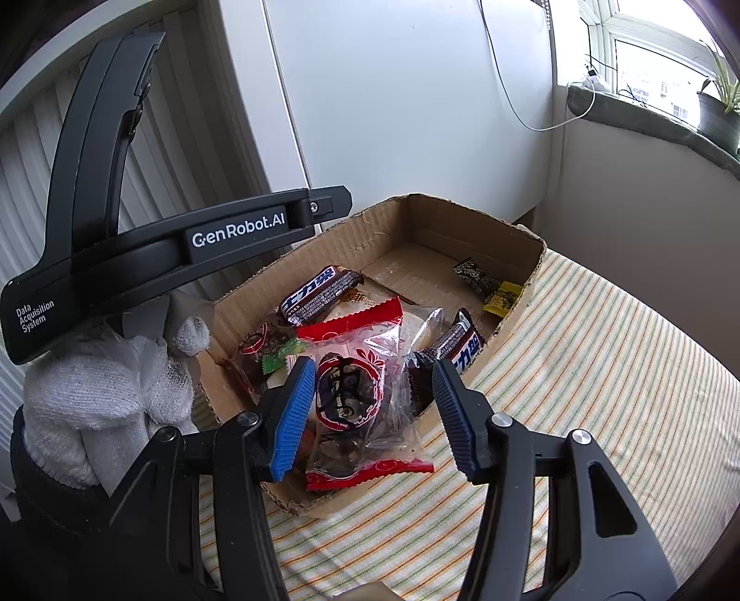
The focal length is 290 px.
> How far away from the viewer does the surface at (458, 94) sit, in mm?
307 mm
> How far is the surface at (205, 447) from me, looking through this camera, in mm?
65 mm
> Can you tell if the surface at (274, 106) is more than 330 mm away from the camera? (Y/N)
N
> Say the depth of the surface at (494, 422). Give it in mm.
72 mm
